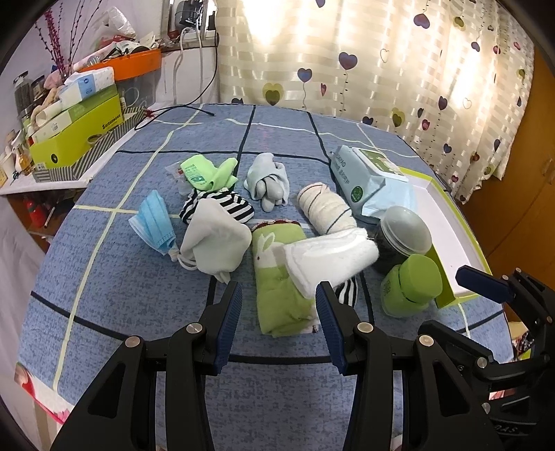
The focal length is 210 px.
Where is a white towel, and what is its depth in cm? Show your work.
Position in the image: (332, 257)
Edges: (321, 235), (343, 281)
Apparent size = sqrt((343 - 321)**2 + (281 - 235)**2) = 51 px
Real size ~ 4.5 cm
Depth = focal length * real size / apparent size = 210 * 4.5 / 51 = 18.5 cm
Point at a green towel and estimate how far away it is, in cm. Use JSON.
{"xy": [284, 312], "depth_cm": 16.3}
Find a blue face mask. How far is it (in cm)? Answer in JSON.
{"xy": [151, 223], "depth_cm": 20.0}
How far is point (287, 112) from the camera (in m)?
0.538
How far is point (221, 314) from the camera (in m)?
0.088
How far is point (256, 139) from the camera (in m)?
0.404
